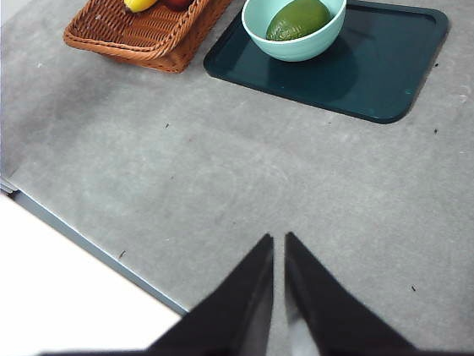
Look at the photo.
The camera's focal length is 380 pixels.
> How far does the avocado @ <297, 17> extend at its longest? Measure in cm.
approximately 7.2 cm
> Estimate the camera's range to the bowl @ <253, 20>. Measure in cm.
approximately 44.5 cm
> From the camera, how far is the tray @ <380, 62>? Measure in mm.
approximately 423 mm
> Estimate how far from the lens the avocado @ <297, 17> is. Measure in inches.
approximately 16.6 in
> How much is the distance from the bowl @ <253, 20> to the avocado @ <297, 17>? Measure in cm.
approximately 5.6 cm
